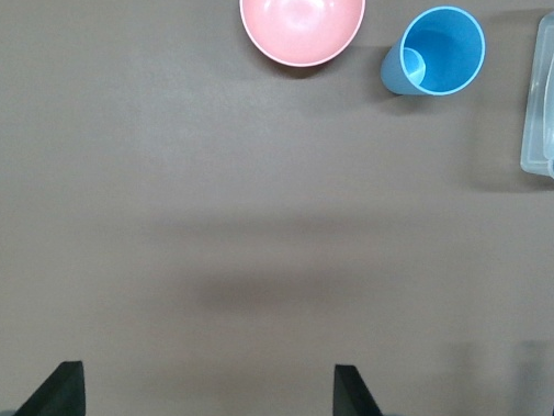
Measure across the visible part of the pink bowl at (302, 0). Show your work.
True size ≈ 13.4 cm
Edges: (240, 10), (363, 10)
Apparent size = 363 - 240 = 123 px
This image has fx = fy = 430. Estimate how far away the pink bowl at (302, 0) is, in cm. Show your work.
Depth = focal length · true size / apparent size = 430 · 13.4 / 123 = 46.8 cm
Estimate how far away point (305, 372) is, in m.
0.577
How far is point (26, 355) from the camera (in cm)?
57.8
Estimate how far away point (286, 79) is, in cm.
51.8
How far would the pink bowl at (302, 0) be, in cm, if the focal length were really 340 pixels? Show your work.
Depth = focal length · true size / apparent size = 340 · 13.4 / 123 = 37.0 cm
